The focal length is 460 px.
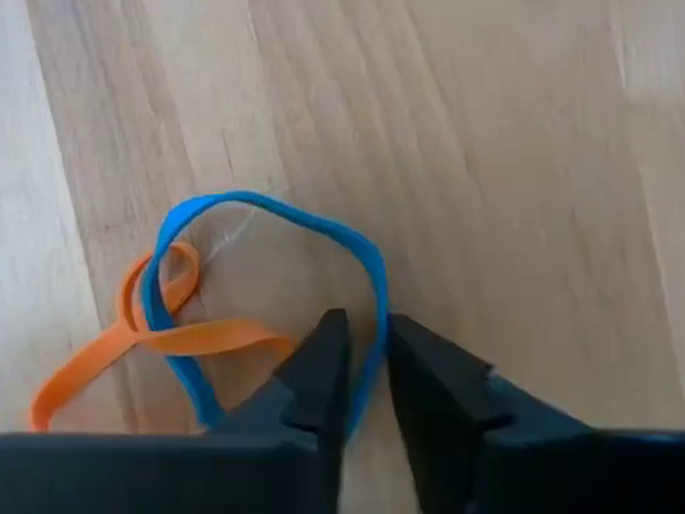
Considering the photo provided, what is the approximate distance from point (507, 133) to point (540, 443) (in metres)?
0.086

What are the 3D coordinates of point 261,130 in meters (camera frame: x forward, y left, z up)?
(0.099, 0.017, 0.027)

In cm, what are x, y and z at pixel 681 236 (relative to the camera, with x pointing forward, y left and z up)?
(12.5, -8.9, 0.5)

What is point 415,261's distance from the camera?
0.355 feet

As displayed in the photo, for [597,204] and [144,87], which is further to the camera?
[597,204]

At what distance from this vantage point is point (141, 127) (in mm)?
93

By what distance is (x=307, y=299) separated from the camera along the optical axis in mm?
102

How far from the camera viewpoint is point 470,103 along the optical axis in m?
0.110

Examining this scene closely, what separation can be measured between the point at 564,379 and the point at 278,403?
8.5 centimetres

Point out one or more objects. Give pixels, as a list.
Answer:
- blue rubber band [287,234]

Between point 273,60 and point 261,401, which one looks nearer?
point 261,401

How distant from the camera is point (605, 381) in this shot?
0.398ft

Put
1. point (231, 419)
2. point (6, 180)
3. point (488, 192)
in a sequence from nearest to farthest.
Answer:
point (231, 419), point (6, 180), point (488, 192)

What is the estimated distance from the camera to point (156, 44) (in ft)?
0.307

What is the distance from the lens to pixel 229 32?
9.7 cm

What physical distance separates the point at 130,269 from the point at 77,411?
0.104 feet

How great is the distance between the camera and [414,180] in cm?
10.7

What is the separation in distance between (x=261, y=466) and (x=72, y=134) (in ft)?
0.277
